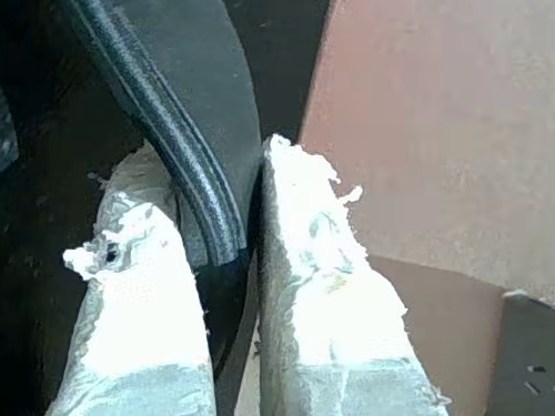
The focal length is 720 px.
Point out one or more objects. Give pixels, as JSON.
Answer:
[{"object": "curved black handle", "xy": [167, 60]}]

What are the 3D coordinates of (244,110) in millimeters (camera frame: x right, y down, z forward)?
(-4, -12, 86)

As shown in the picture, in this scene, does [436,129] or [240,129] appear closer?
[240,129]

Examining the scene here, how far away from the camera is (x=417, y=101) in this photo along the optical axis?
362 millimetres

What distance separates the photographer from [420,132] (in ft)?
1.210

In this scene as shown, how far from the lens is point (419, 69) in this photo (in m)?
0.354

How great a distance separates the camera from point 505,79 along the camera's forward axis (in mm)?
326

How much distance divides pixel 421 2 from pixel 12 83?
0.268 m

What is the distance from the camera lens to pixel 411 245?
40.8cm

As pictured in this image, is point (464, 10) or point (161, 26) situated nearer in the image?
point (161, 26)

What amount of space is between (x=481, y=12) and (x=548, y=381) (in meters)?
0.189

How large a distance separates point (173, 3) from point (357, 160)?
1.086 ft

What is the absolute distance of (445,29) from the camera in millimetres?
334

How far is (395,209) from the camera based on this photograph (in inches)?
15.88

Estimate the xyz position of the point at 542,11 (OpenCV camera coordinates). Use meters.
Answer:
(0.103, -0.078, 0.302)

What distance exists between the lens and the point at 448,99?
349mm

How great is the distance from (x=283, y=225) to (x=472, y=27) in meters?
0.264
